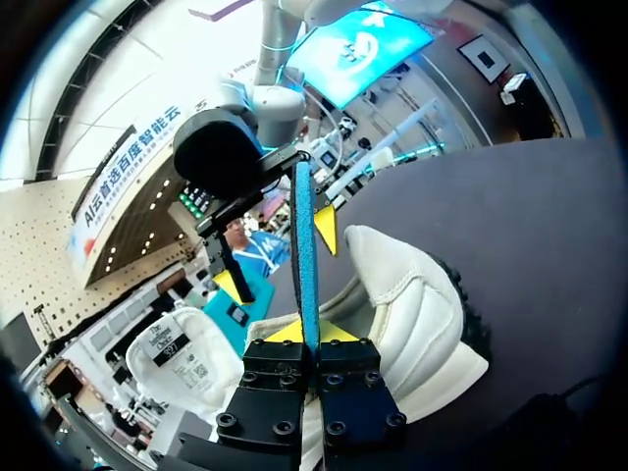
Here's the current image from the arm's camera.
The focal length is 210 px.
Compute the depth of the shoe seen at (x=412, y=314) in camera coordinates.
Around 8.5 cm.

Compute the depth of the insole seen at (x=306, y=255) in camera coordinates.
Around 8.8 cm.

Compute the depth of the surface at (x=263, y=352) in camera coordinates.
Around 7.4 cm.

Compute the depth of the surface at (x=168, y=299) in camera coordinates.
Around 484.1 cm.

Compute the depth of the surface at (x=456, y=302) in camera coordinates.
Around 8.9 cm.

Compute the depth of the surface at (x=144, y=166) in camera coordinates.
Around 466.8 cm.

